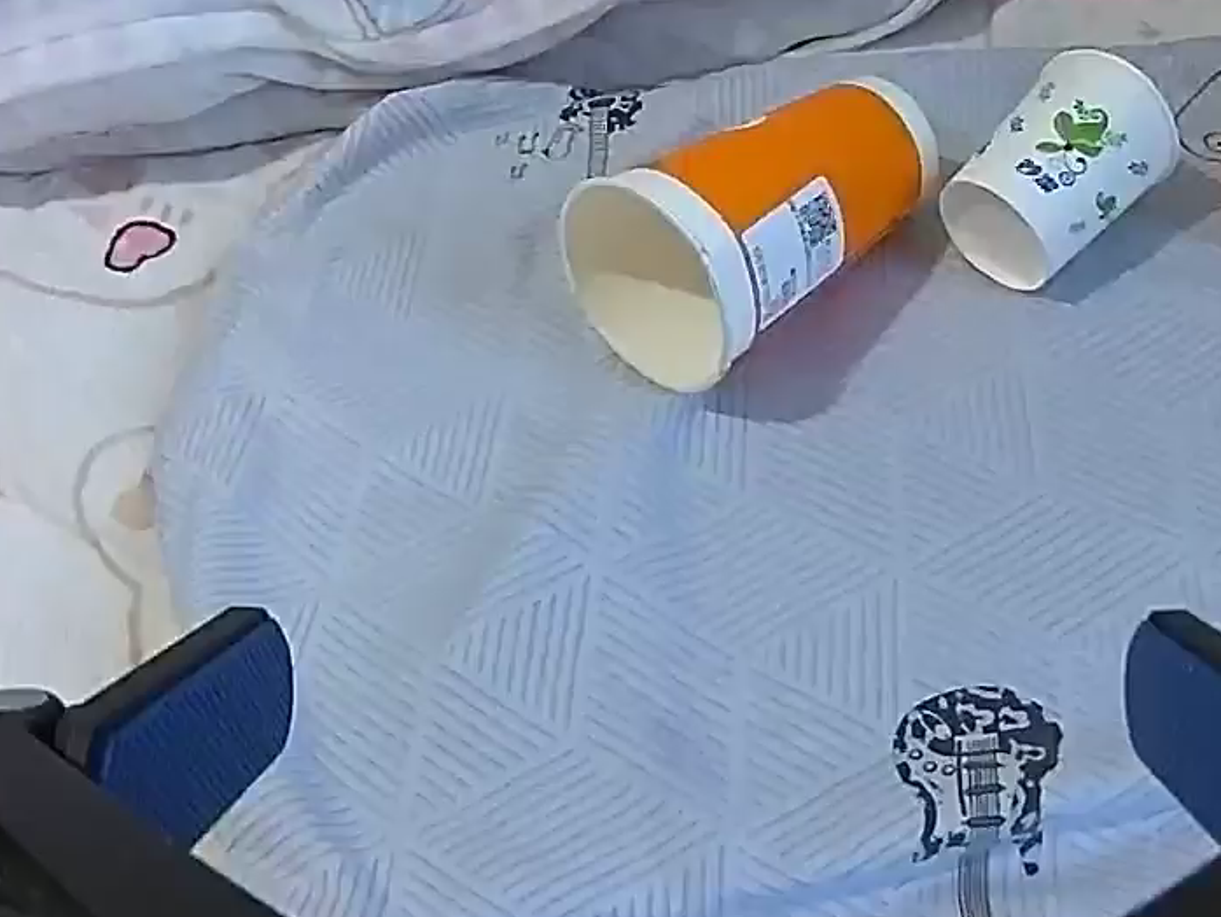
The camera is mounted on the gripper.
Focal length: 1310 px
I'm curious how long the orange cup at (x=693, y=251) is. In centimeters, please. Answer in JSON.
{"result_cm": 14.7}
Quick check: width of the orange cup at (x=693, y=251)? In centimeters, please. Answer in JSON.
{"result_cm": 6.7}
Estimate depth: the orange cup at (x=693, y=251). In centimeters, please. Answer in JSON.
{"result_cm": 42.2}
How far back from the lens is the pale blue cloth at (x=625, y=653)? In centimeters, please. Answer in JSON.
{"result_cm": 40.5}
